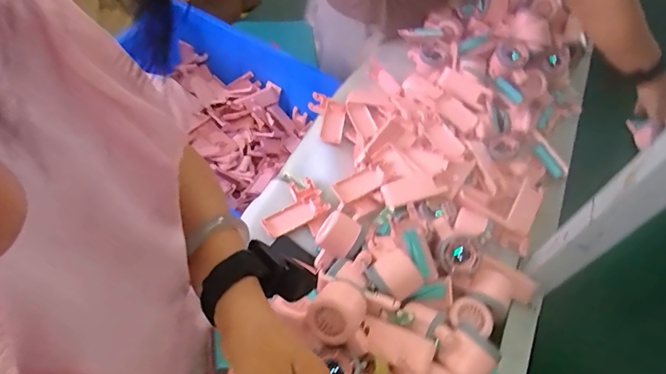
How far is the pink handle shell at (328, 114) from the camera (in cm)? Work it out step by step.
Opposite edges: (326, 97), (327, 143)
Physical size ≈ 8.3 cm
Size in pixels = sqrt((327 - 326)^2 + (143 - 97)^2) = 46 px
Focal length ≈ 420 px
Distance = focal length * physical size / size in pixels = 420 * 8.3 / 46 = 75.8 cm
